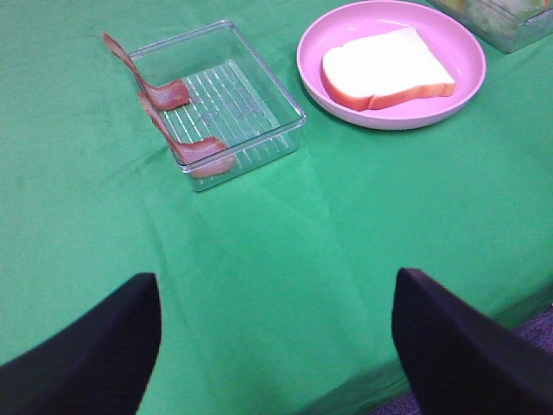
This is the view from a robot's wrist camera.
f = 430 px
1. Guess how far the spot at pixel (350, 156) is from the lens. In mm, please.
448 mm
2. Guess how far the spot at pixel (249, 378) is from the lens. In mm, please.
328 mm
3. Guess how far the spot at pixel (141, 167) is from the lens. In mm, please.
451 mm
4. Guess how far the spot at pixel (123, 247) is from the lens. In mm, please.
397 mm
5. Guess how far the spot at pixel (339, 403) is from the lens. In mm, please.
335 mm
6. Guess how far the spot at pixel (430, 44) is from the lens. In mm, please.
528 mm
